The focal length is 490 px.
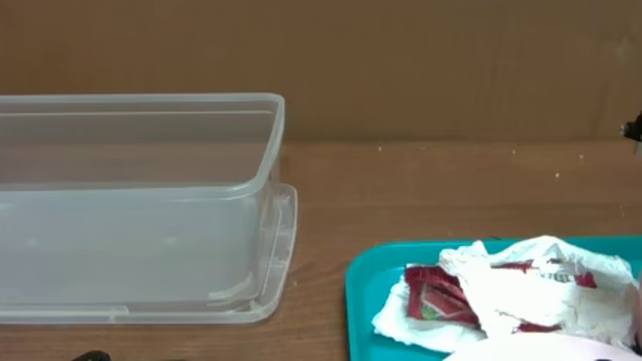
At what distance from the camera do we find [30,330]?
0.339 meters

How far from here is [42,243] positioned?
334 mm

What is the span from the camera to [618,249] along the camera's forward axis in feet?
1.255

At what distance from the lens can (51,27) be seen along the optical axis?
578 millimetres

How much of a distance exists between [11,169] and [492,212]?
1.567ft

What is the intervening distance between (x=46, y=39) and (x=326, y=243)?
42.1cm

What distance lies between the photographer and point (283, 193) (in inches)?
18.49

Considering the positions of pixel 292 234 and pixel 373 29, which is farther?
pixel 373 29

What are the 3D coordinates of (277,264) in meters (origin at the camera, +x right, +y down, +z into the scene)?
(-0.034, 0.067, 0.387)

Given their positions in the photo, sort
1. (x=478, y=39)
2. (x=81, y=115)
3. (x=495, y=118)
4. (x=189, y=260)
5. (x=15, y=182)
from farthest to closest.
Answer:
(x=495, y=118) → (x=478, y=39) → (x=15, y=182) → (x=81, y=115) → (x=189, y=260)

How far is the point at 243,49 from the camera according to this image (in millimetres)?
577

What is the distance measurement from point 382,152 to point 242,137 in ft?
0.636

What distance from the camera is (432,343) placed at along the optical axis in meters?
0.300

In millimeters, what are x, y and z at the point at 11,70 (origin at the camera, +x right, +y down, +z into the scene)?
(-370, -130, 607)

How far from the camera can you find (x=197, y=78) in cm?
59.6

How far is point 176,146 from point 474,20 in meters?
0.351

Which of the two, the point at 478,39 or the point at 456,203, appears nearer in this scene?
the point at 456,203

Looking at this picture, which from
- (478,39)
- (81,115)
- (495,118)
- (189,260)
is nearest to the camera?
(189,260)

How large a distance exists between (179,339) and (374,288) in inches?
5.57

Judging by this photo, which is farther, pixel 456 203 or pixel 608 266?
pixel 456 203

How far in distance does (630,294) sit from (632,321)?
2.8cm

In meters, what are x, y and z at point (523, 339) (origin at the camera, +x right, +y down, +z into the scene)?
(0.119, 0.093, 0.271)

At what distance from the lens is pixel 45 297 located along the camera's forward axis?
35.7 centimetres
